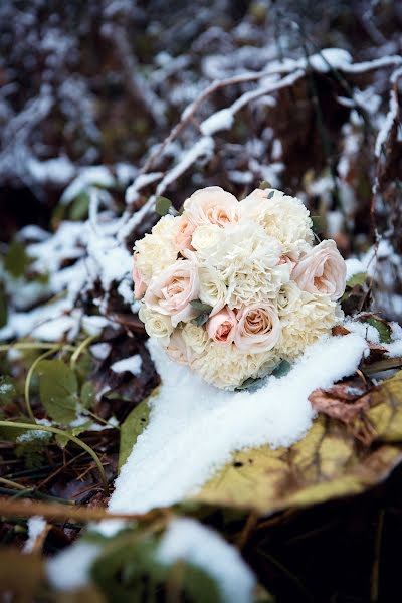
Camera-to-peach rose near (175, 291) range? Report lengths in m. 0.671
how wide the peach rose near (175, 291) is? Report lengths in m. 0.055
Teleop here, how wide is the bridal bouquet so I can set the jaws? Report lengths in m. 0.200
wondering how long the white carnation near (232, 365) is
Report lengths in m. 0.085
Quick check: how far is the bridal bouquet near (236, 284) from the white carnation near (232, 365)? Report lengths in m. 0.077
